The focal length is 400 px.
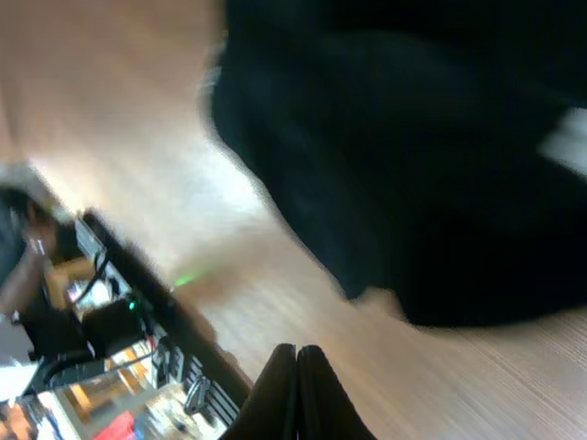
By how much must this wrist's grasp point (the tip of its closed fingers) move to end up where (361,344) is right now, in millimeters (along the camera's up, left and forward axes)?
(-57, -49, 197)

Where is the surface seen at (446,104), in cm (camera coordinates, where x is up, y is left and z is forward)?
(4.9, -6.4, 16.5)

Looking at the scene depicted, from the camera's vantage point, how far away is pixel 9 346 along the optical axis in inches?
14.93

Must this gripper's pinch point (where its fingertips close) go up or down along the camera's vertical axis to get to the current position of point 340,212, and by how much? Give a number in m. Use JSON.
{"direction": "up", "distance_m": 0.039}

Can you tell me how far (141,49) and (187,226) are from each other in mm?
178

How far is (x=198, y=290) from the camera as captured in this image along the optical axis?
1.458 feet

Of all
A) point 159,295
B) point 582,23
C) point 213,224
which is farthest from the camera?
point 159,295

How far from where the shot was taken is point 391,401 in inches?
11.38

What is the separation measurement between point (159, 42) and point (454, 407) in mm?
370

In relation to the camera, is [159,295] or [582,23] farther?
[159,295]

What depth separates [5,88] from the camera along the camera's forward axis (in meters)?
0.74

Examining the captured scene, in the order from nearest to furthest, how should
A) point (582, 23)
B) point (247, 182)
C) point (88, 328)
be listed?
point (582, 23), point (247, 182), point (88, 328)

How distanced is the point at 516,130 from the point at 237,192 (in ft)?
0.74

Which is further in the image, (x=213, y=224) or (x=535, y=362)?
(x=213, y=224)

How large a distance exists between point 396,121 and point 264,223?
17.6 centimetres

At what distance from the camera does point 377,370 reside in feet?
0.95

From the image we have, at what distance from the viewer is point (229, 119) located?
23.6 cm

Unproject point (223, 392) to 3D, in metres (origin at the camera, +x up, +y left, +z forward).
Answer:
(-0.192, 0.078, 0.441)

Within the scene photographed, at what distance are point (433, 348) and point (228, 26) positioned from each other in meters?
0.23

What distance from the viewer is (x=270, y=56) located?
19.8 cm

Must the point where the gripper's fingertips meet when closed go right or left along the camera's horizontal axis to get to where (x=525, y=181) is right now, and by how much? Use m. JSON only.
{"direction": "right", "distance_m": 0.096}

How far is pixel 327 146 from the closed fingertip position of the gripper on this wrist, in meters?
0.12

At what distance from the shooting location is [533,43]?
16.0 cm

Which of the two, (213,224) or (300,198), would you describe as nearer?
(300,198)

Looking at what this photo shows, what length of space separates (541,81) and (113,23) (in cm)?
39.5

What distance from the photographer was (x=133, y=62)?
39.2 cm

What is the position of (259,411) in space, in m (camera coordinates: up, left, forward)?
(-0.030, 0.005, 0.062)
